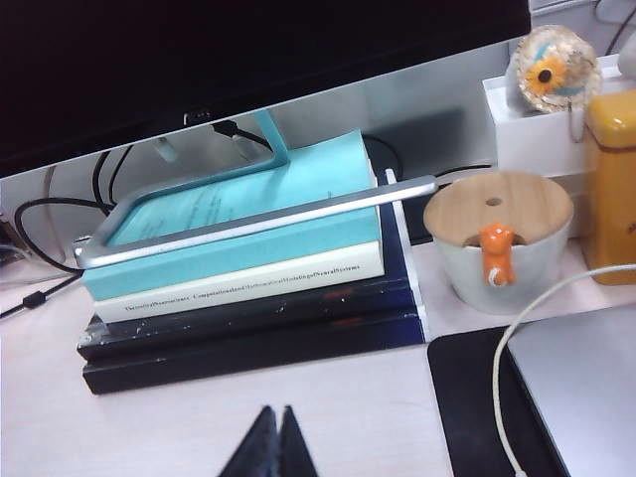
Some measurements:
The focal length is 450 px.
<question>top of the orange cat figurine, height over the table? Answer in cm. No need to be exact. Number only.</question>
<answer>10</answer>
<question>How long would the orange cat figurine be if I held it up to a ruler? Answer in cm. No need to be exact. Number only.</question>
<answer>5</answer>
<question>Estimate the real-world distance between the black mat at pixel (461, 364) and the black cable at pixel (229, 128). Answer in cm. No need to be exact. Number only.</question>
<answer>33</answer>
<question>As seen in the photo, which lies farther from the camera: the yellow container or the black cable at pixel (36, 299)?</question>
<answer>black cable</answer>
